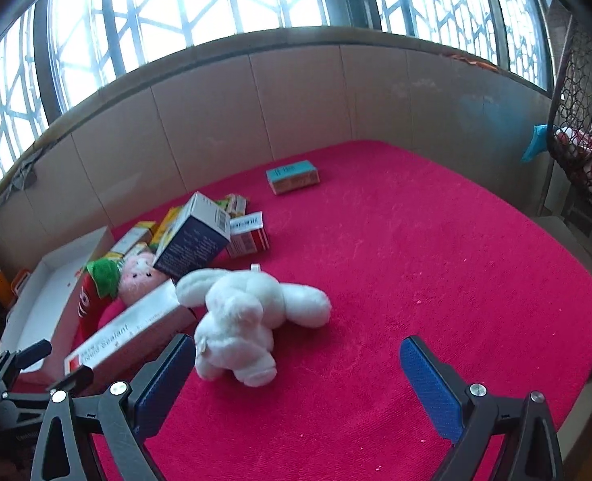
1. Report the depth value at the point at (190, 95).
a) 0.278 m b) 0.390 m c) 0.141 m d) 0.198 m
b
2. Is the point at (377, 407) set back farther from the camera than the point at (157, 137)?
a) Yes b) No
b
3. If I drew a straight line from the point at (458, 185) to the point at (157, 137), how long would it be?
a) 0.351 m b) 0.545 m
b
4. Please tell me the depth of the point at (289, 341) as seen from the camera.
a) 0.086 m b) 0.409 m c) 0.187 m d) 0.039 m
c
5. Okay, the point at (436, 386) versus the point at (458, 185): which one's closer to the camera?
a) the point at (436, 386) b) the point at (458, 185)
a
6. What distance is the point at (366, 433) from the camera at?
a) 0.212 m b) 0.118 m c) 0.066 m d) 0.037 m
b
